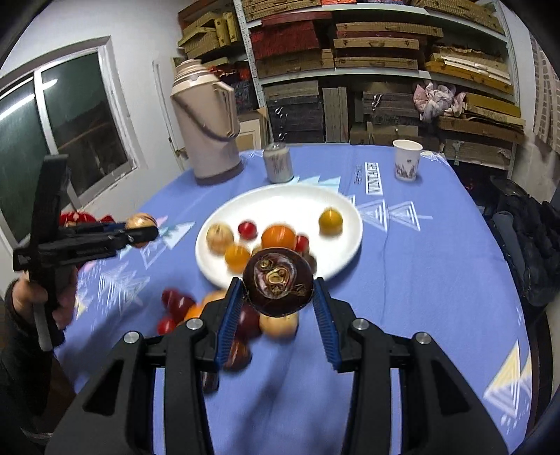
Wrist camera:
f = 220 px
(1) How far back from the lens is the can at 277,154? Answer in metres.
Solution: 0.475 metres
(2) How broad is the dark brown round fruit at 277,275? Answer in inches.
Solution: 1.4 inches
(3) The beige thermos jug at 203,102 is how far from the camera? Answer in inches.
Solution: 18.7 inches
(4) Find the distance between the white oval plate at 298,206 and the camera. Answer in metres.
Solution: 0.403 metres
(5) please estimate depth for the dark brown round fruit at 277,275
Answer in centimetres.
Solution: 11.2 centimetres
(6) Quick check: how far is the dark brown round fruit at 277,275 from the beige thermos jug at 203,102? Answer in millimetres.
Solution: 550 millimetres
